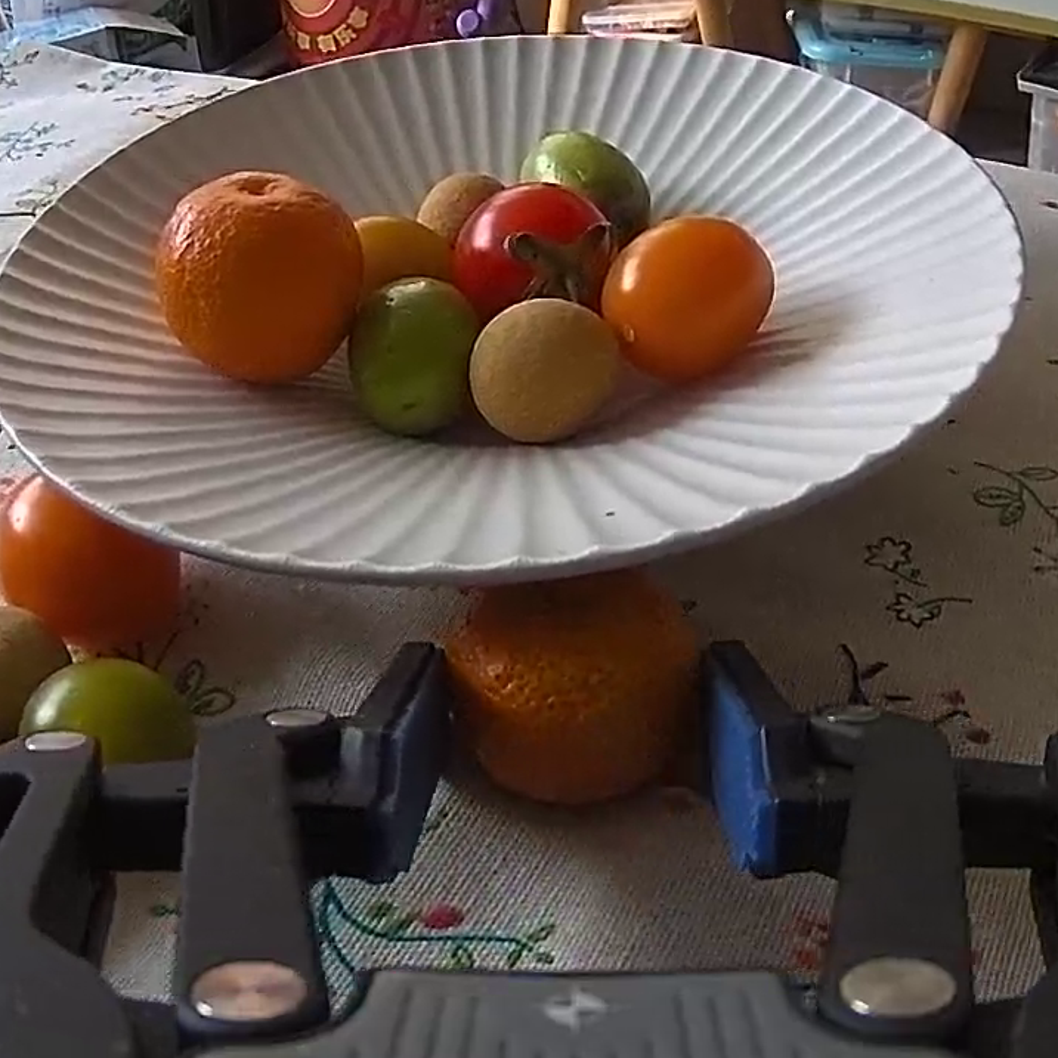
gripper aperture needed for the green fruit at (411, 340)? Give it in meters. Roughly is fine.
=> approximately 0.02 m
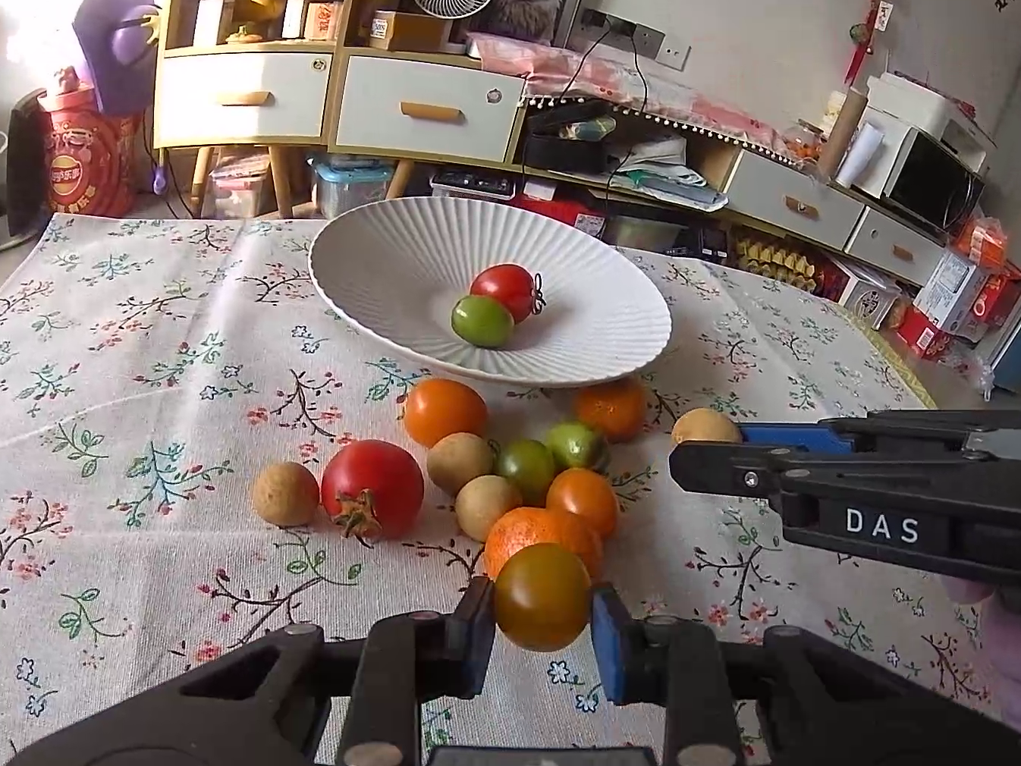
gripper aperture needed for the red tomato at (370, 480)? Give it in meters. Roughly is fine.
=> approximately 0.04 m
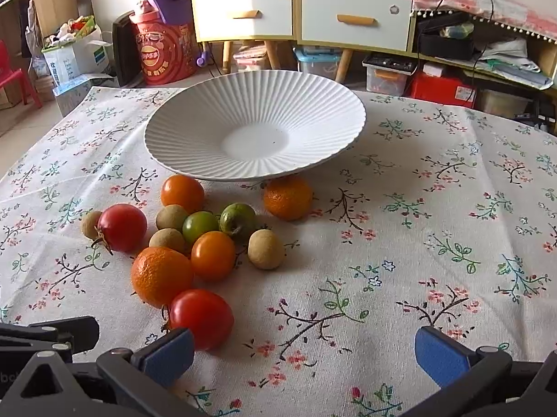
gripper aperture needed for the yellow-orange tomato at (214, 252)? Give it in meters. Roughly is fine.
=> approximately 0.03 m
